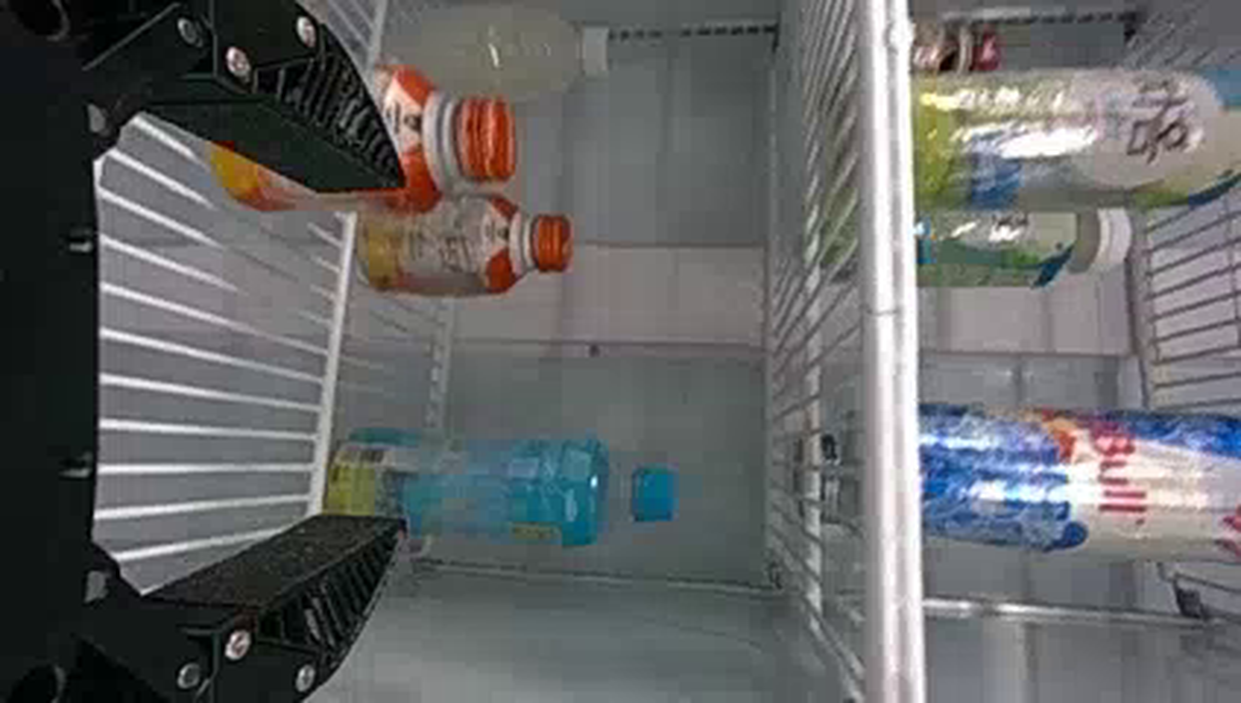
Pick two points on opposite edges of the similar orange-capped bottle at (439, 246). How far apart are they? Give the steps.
Physical size ≈ 13.3 cm
Edge pixels: (358, 246), (572, 246)
Apparent size = 572 − 358 = 214 px
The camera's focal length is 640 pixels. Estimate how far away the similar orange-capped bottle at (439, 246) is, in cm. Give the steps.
Depth = focal length × physical size / apparent size = 640 × 13.3 / 214 = 39.8 cm
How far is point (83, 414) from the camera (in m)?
0.076
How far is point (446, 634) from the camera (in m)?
0.336
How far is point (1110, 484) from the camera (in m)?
0.206
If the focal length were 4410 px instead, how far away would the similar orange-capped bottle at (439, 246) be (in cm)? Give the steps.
Depth = focal length × physical size / apparent size = 4410 × 13.3 / 214 = 274.1 cm
